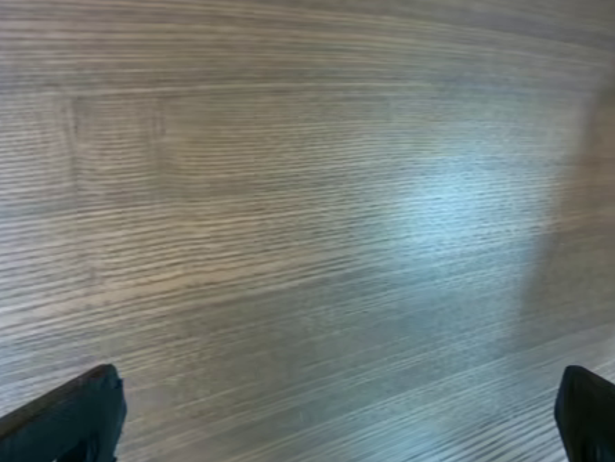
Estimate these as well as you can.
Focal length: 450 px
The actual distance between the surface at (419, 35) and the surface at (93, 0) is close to 18.4 centimeters.
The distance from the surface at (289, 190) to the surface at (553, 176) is 21.7 centimeters.
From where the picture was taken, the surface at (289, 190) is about 24.4 centimeters away.
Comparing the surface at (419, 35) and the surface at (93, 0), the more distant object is the surface at (419, 35).
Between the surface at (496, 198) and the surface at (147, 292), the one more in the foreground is the surface at (147, 292).
